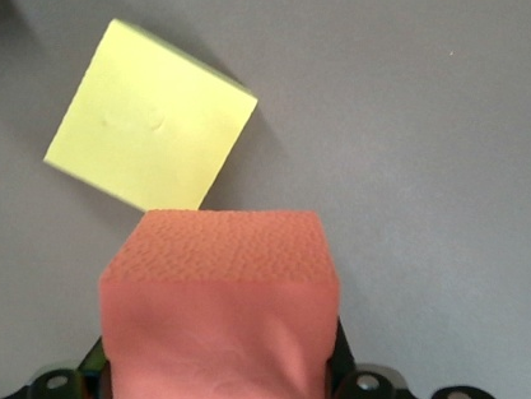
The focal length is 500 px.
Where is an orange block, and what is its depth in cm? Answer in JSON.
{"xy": [220, 298], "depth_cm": 12.0}
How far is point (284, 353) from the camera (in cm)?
12.3
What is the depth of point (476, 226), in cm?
27.3
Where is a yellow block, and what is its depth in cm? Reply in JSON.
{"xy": [153, 124], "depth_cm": 18.9}
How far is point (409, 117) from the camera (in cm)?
25.7
